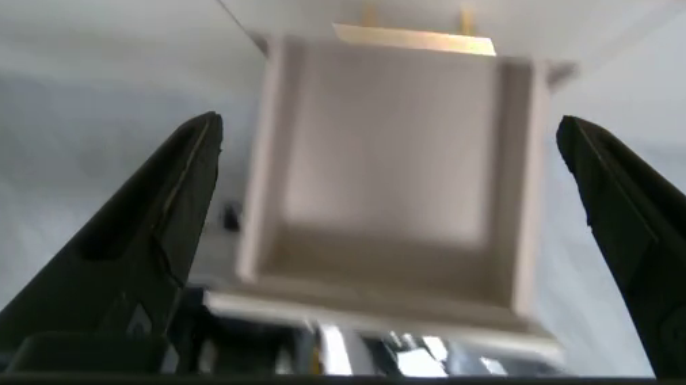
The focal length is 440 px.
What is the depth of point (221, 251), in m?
0.798
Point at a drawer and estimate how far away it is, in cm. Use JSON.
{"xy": [393, 202], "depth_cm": 66.2}
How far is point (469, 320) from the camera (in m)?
0.490
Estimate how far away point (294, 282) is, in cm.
56.9
